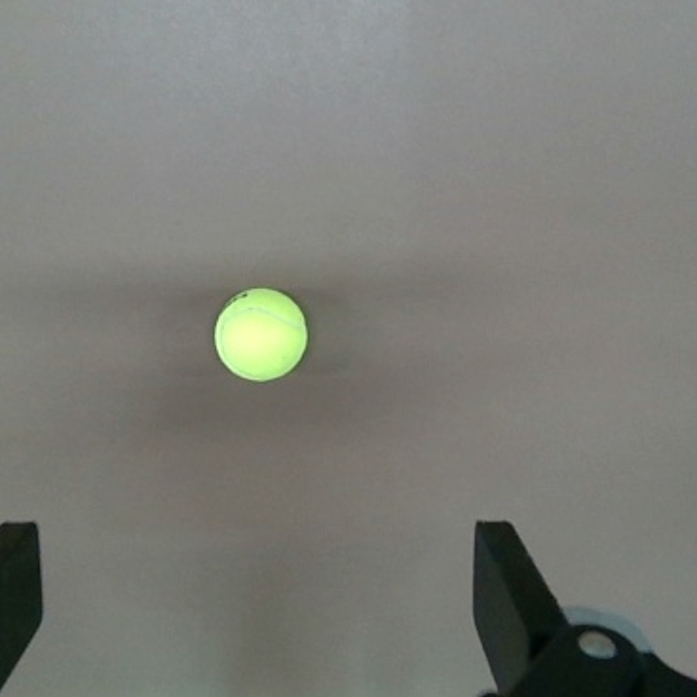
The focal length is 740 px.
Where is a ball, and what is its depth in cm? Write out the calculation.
Pixel: (259, 337)
Edge pixels: (228, 301), (294, 367)
Apparent size = √((294 - 228)² + (367 - 301)²) = 93 px
Actual size ≈ 6.5 cm
Depth = focal length × actual size / apparent size = 740 × 6.5 / 93 = 51.7 cm
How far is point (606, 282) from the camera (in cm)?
56.3
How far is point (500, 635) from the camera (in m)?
0.13
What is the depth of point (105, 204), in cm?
53.4
